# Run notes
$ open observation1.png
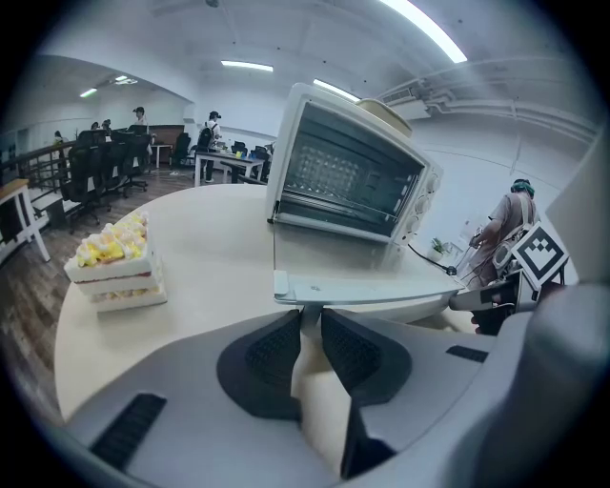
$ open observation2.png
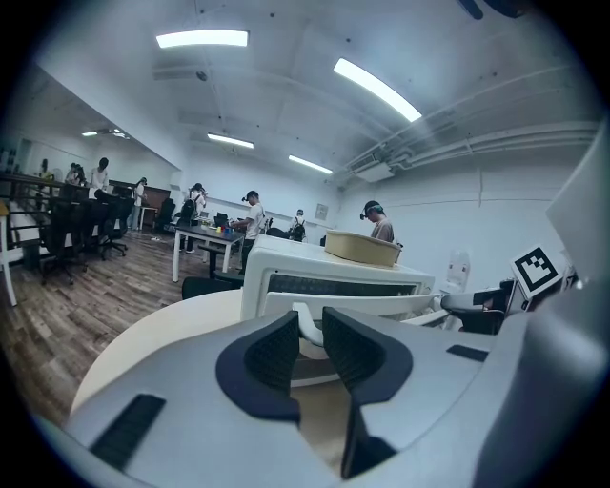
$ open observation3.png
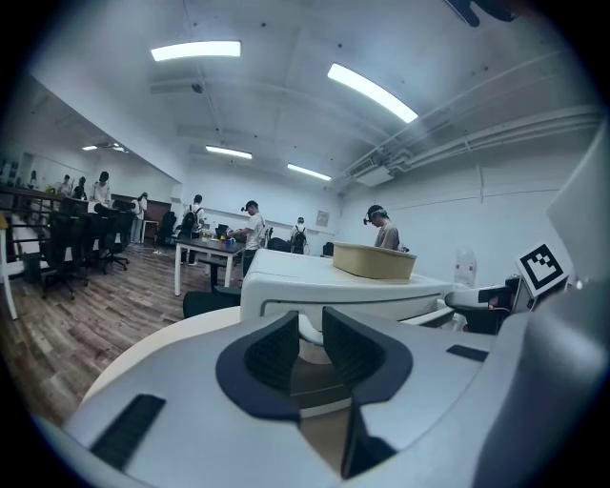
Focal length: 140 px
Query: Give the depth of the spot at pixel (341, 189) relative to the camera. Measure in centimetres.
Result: approximately 479.1 centimetres
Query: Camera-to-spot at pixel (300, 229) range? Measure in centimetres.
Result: approximately 363.2 centimetres
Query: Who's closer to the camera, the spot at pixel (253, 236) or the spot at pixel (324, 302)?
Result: the spot at pixel (324, 302)
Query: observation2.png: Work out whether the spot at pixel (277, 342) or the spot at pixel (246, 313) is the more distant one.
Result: the spot at pixel (246, 313)
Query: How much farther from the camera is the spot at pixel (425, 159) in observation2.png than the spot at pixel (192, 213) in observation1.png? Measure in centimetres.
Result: 162.9 centimetres
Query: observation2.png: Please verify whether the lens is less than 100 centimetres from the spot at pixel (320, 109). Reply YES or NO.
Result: NO
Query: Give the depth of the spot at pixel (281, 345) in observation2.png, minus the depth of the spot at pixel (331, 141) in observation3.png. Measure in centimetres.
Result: -273.9 centimetres
